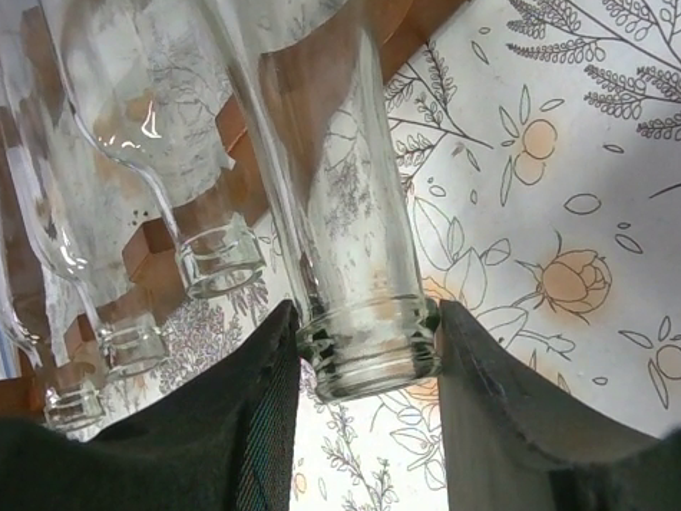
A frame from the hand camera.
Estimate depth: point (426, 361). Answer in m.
0.129 m
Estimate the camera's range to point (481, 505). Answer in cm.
8.4 cm
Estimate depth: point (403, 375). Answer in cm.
12.7 cm
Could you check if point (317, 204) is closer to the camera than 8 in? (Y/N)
Y
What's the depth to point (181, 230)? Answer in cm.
24.2 cm
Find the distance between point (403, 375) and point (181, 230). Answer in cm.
14.1 cm
